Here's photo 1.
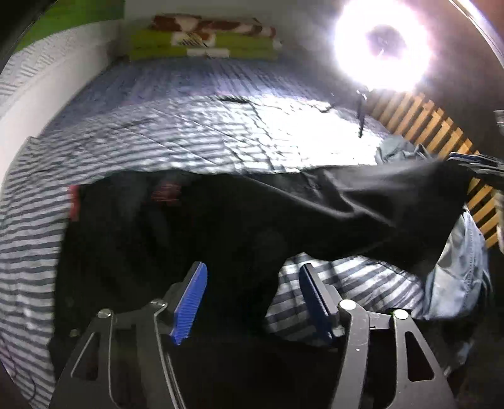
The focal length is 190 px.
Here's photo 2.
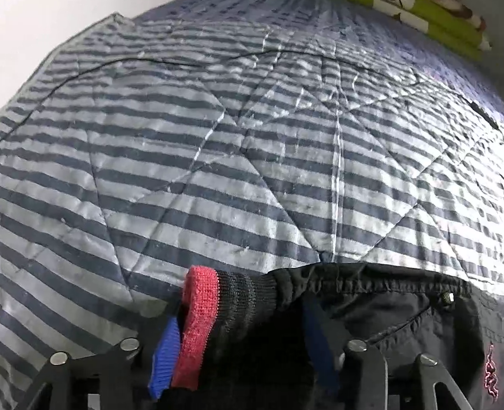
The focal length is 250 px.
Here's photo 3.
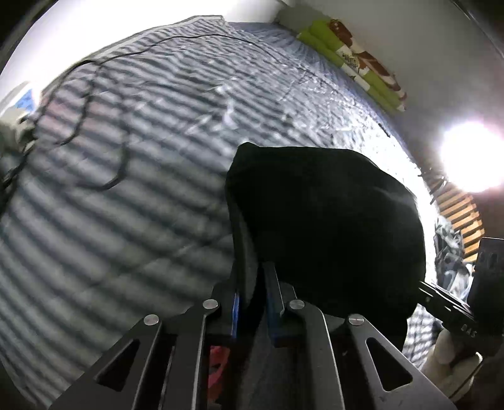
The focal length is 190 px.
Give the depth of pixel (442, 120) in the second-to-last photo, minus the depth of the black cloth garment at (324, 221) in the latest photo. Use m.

0.093 m

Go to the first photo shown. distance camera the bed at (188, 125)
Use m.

0.373 m

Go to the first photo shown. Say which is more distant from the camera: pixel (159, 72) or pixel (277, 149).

Pixel (159, 72)

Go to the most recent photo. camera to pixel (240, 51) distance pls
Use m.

0.306 m

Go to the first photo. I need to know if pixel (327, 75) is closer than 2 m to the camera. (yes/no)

Yes

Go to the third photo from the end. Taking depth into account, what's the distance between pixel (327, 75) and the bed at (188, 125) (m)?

0.900 m

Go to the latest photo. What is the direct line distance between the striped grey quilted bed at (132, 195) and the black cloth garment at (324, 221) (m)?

0.150 m

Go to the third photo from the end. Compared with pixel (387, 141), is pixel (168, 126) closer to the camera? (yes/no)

Yes

